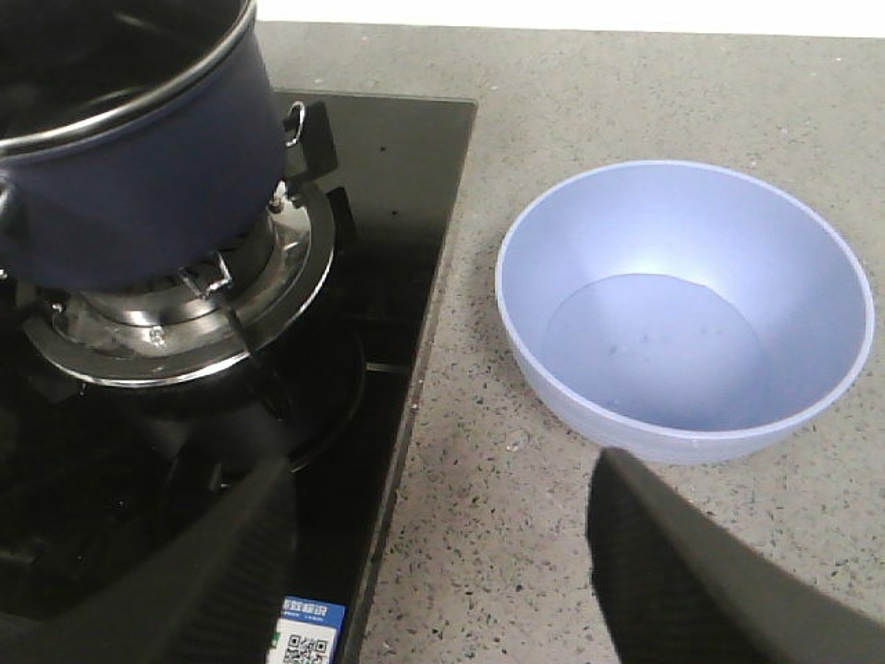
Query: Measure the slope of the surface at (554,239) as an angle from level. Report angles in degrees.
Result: 78 degrees
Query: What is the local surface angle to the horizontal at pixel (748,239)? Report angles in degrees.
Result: 87 degrees
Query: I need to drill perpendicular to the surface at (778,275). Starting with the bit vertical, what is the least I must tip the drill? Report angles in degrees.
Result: 82 degrees
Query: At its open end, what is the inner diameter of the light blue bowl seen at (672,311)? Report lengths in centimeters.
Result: 14.4 cm
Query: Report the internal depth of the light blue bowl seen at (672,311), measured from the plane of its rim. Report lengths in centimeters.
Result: 6.9 cm
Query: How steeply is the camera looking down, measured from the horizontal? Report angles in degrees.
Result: 53 degrees
